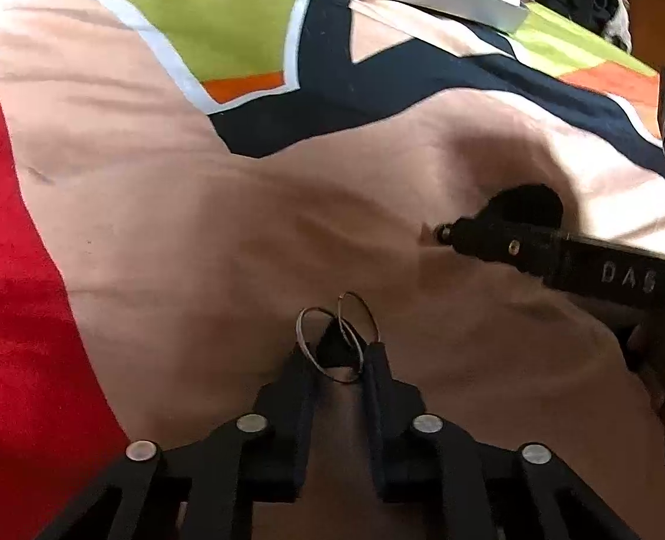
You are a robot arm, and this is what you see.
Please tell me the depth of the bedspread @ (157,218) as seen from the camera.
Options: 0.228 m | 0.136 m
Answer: 0.136 m
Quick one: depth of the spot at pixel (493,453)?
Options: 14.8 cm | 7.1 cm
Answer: 7.1 cm
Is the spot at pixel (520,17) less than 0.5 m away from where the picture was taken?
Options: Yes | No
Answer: Yes
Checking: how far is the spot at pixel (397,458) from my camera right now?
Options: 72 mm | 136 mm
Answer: 72 mm
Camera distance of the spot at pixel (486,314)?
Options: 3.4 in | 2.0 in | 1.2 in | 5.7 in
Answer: 5.7 in
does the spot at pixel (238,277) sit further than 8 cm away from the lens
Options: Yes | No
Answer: Yes
